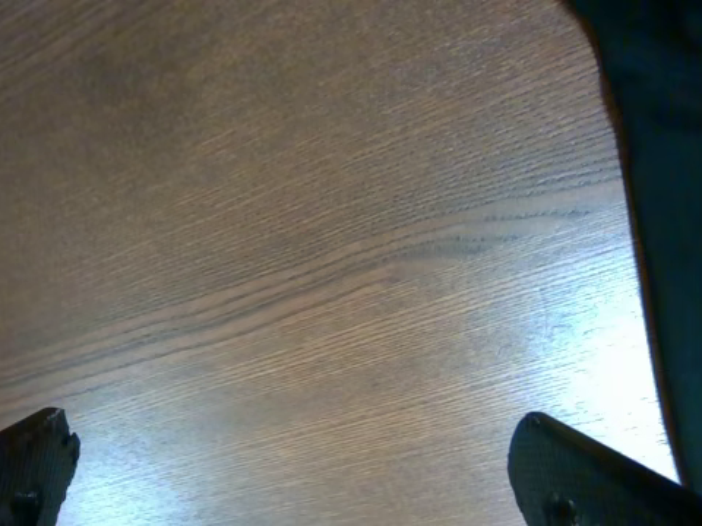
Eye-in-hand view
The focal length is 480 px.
Input: Determine how far the end effector tips are from the dark cloth at pixel column 698, row 219. Give it in cm. Digits only.
Output: 22
